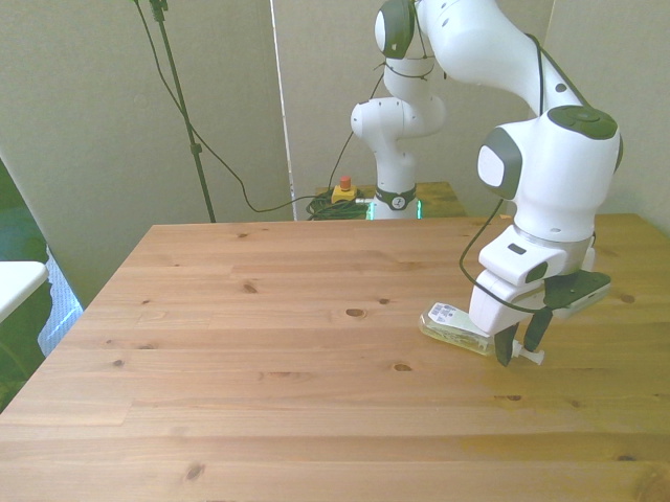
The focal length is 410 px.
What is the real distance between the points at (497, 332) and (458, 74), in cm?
39.4
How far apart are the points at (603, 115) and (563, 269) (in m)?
0.170
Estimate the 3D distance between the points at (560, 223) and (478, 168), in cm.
13.9
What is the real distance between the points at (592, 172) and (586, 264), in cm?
18.0
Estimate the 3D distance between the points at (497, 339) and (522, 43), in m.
0.423
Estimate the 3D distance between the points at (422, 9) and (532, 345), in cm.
56.9
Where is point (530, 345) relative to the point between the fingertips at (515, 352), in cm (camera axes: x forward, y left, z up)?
0.7, -2.5, 0.9
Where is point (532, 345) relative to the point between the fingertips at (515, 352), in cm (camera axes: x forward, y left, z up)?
0.3, -2.6, 1.0
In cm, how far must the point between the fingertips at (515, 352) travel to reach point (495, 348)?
4.3
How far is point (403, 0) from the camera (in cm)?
70.8
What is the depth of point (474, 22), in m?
0.587
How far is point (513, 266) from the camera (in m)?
0.463
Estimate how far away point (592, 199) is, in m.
0.432
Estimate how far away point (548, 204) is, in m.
0.447
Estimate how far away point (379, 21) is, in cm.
74.7
